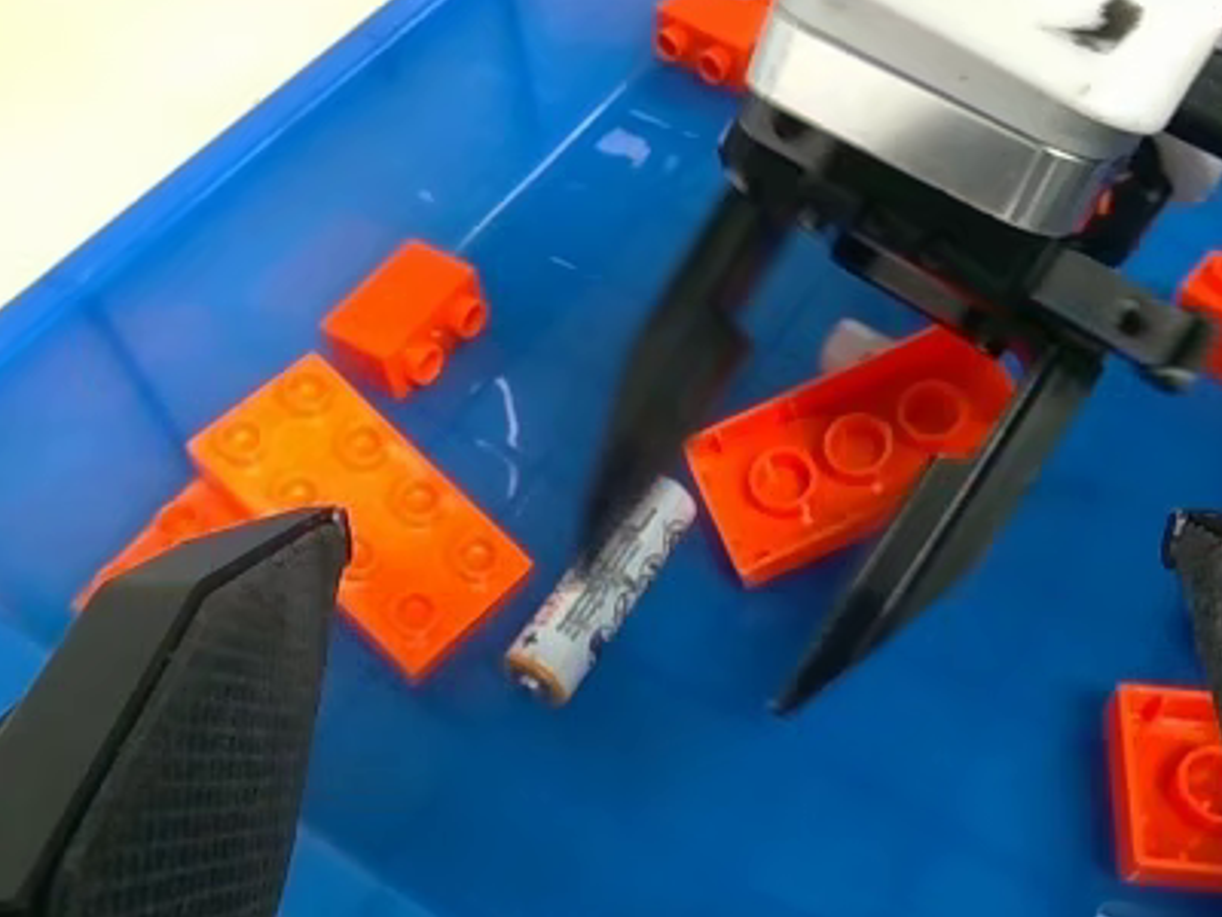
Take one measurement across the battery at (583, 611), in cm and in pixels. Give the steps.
Physical size ≈ 4.6 cm
Opposite edges: (529, 689), (675, 482)
Apparent size = √((675 − 529)² + (689 − 482)²) = 253 px
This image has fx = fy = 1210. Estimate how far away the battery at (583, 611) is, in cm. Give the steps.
Depth = focal length × physical size ÷ apparent size = 1210 × 4.6 ÷ 253 = 22.0 cm
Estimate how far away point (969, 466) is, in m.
0.176
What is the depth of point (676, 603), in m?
0.223
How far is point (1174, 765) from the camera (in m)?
0.190
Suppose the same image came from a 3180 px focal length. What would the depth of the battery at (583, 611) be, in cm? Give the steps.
Depth = focal length × physical size ÷ apparent size = 3180 × 4.6 ÷ 253 = 57.8 cm
